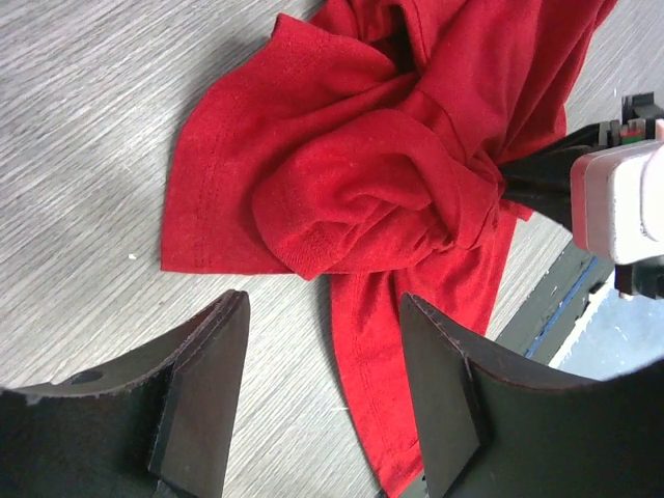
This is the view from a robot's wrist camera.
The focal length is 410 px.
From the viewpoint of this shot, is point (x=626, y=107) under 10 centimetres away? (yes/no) no
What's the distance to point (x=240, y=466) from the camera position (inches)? 10.3 inches
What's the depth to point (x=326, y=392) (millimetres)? 290 millimetres
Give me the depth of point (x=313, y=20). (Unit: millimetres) 222 millimetres
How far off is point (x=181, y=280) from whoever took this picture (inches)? 8.5 inches
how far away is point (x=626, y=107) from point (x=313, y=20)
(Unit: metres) 0.200 metres
